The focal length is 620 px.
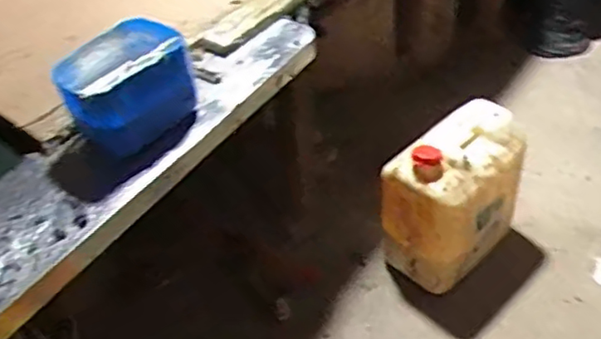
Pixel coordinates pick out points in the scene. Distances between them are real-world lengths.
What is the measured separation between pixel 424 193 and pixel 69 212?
0.80 metres

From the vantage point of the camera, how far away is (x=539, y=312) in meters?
1.50

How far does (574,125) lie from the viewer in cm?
196.3

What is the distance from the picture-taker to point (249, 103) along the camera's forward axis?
1024 mm

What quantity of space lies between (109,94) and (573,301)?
1.25m

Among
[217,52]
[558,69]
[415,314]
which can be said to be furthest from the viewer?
[558,69]

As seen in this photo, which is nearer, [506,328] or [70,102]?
[70,102]

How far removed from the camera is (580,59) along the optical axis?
2186mm

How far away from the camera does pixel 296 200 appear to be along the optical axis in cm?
174.3

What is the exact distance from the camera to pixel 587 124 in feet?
6.38

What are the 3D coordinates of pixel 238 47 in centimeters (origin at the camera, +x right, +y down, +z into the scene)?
(-11.6, -22.7, 115.2)

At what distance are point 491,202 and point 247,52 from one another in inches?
27.72

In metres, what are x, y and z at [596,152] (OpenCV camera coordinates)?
(0.891, -0.051, 1.855)

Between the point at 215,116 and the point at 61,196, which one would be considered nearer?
the point at 61,196

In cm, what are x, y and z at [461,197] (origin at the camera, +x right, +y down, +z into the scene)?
(35.5, 6.1, 136.2)

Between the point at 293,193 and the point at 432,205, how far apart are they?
1.538 feet

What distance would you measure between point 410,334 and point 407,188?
368mm

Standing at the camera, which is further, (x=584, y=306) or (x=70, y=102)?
(x=584, y=306)

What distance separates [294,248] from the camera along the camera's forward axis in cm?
170.8

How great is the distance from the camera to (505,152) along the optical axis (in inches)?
56.64

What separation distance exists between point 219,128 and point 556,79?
5.120ft

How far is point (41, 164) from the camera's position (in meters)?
0.96

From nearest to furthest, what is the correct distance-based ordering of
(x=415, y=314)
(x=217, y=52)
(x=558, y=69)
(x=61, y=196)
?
(x=61, y=196) → (x=217, y=52) → (x=415, y=314) → (x=558, y=69)
